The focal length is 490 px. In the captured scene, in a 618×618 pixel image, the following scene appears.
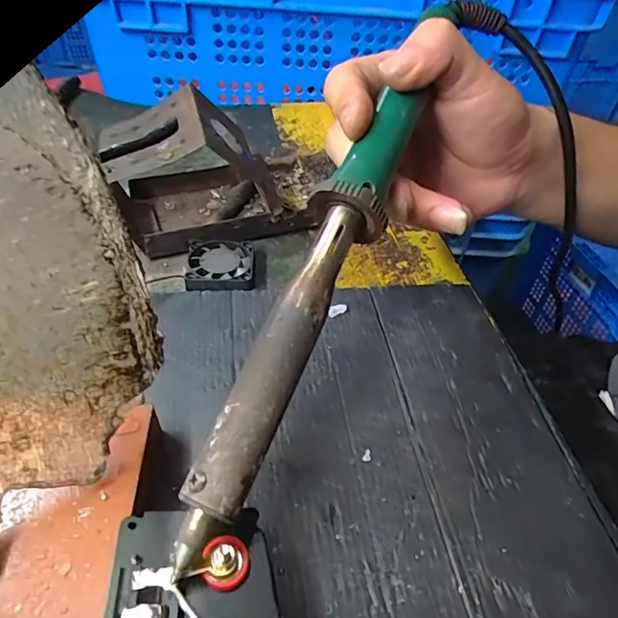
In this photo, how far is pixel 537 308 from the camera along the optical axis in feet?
4.176

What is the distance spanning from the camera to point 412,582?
0.183 m

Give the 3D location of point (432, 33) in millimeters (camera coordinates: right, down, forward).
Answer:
(52, -116, 205)

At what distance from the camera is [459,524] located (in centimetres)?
20.0

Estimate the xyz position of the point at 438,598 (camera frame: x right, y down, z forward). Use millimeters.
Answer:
(48, 107, 179)

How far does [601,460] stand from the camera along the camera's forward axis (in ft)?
1.050

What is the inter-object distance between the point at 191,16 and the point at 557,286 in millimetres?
1007

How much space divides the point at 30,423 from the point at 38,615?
60 mm

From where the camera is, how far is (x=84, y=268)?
152 mm

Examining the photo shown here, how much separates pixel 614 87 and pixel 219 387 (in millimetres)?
2421

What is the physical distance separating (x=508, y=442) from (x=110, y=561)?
0.174 metres

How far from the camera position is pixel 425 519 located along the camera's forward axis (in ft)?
0.657

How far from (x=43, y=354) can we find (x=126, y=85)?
55.3cm

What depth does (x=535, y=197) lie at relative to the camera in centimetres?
27.8

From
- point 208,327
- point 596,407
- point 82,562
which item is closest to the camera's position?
point 82,562

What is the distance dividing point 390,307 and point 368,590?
154 mm

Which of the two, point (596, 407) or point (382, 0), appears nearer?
point (596, 407)

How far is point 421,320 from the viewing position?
0.281m

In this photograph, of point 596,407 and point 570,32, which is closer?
point 596,407

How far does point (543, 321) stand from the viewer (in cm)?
126.5

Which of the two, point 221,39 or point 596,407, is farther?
point 221,39

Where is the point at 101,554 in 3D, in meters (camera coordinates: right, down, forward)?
(-0.071, 0.084, 0.165)

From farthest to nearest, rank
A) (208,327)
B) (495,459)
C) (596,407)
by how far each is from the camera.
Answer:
(596,407) → (208,327) → (495,459)
